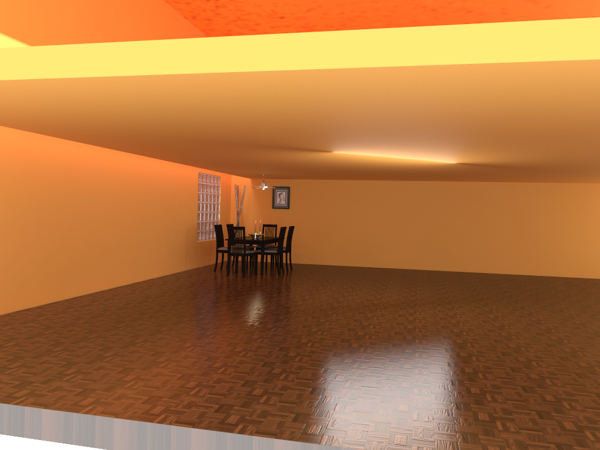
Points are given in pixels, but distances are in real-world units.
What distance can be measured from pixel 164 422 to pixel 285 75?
180cm

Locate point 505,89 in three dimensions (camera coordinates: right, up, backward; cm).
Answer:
(105, 69, -264)

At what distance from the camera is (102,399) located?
9.39 feet

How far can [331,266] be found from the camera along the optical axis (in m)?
10.3

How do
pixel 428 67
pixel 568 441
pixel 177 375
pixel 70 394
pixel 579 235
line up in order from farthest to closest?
pixel 579 235 > pixel 177 375 > pixel 70 394 > pixel 568 441 > pixel 428 67

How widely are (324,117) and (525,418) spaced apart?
2.19m

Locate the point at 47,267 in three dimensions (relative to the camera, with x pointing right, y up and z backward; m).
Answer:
(-2.71, -0.45, -5.56)

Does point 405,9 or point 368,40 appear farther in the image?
point 405,9

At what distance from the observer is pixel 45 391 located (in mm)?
2963

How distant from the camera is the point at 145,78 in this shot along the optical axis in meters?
2.61

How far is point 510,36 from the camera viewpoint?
217 cm

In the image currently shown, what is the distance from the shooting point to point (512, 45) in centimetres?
217

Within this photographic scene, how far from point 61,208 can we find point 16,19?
1950 mm

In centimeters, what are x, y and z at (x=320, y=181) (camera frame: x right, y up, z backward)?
(42, 88, -1047)

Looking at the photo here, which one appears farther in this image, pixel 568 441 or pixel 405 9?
pixel 405 9

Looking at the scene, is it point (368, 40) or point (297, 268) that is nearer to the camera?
point (368, 40)

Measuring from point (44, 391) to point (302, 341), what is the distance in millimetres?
1974

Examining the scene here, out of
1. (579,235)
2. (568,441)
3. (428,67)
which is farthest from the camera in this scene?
(579,235)

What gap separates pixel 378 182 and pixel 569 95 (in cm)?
750

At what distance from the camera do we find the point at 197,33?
9.05m

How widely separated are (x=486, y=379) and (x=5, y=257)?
4407 mm

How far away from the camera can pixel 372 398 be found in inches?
118

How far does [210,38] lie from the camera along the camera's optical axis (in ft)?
8.09
